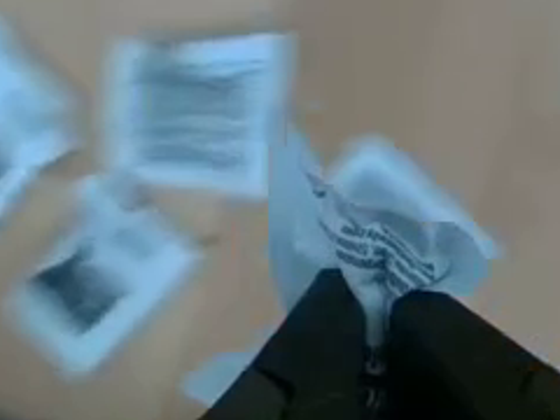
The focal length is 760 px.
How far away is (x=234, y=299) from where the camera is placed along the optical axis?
0.244m

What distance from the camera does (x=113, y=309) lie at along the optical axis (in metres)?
0.244

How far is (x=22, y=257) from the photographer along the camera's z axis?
0.242m

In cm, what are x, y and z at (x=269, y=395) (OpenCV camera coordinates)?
(-0.1, 1.7, 7.0)

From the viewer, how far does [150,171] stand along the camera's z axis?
23.2 centimetres

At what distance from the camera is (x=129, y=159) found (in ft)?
0.760

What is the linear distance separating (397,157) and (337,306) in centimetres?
14.4

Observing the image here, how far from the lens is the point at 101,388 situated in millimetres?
253

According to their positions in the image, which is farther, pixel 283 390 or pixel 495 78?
pixel 495 78

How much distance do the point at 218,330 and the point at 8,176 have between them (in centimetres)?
8.1

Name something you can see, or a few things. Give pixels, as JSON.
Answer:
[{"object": "small white printed packet", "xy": [386, 232]}]

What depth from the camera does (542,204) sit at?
234 millimetres

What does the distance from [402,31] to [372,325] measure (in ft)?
0.471

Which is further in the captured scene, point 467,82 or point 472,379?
point 467,82

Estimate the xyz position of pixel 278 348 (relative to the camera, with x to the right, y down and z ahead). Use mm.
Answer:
(0, 15, 81)

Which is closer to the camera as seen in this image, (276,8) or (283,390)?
(283,390)

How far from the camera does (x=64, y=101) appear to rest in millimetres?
228

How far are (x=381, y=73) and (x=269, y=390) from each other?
168 millimetres
